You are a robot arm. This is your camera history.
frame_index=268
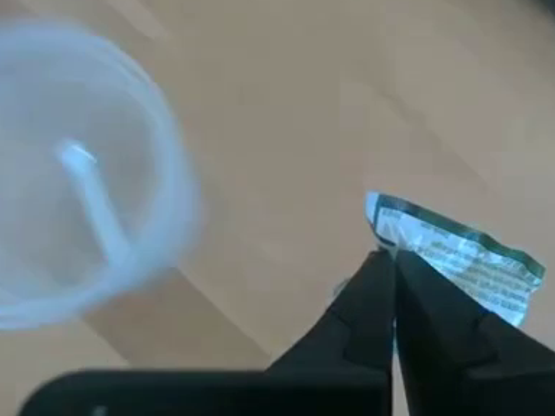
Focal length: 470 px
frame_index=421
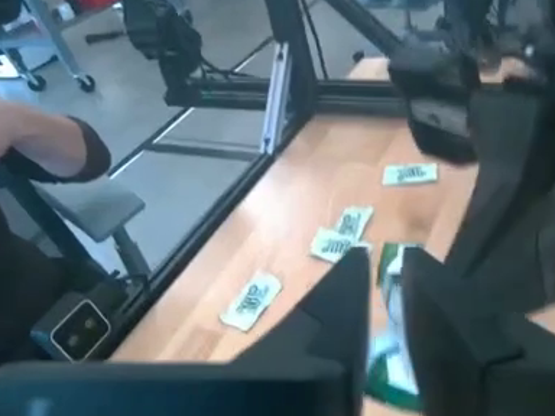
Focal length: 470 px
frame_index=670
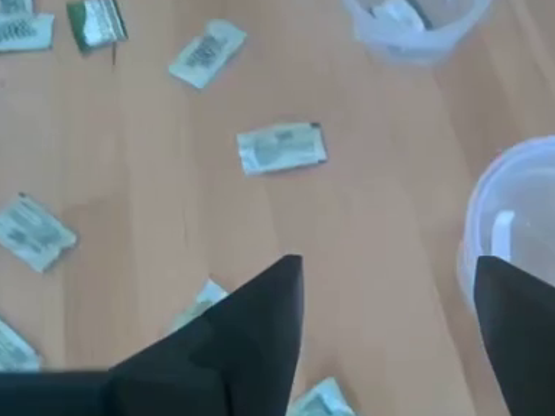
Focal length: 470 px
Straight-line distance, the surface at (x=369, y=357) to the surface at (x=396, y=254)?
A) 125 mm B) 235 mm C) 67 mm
C
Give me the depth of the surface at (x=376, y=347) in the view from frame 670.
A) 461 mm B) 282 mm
B
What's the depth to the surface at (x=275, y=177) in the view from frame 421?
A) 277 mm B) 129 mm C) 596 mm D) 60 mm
C
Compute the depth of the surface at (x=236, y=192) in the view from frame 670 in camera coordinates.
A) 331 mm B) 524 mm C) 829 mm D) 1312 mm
A
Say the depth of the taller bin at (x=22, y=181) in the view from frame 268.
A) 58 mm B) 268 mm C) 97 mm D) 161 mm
B
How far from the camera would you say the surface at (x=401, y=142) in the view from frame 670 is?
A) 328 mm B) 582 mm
A
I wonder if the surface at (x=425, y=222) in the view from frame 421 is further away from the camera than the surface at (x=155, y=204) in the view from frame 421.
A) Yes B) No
B
